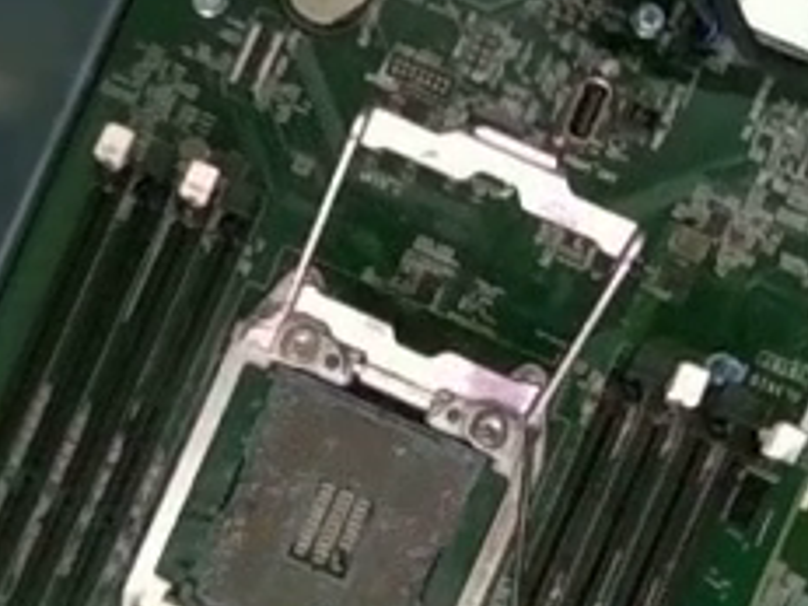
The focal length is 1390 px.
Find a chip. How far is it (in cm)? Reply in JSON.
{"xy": [351, 499], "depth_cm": 31.3}
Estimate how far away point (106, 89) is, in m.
0.321
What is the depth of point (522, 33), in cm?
31.9
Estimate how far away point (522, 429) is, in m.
0.310
